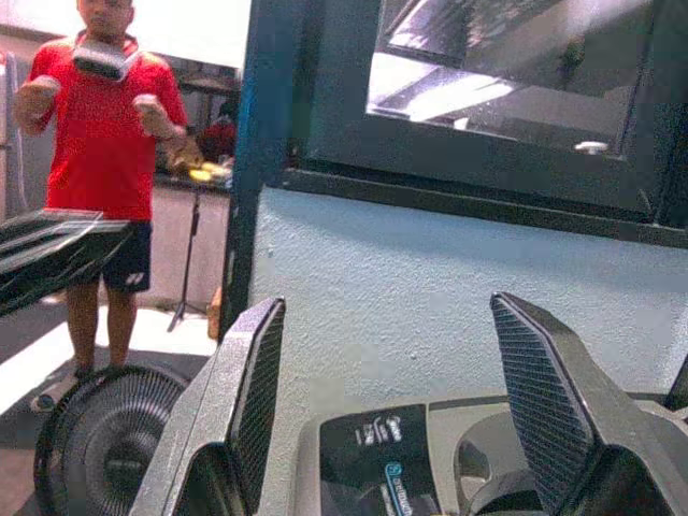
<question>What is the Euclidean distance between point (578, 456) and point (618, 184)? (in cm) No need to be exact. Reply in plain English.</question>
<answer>Just about 67 cm.</answer>
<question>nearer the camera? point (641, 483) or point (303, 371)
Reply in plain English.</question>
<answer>Point (641, 483) sits closer.</answer>
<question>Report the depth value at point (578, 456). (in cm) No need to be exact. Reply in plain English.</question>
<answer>Its depth is about 7 cm.</answer>
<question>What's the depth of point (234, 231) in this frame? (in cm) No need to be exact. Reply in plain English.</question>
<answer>53 cm from the camera.</answer>
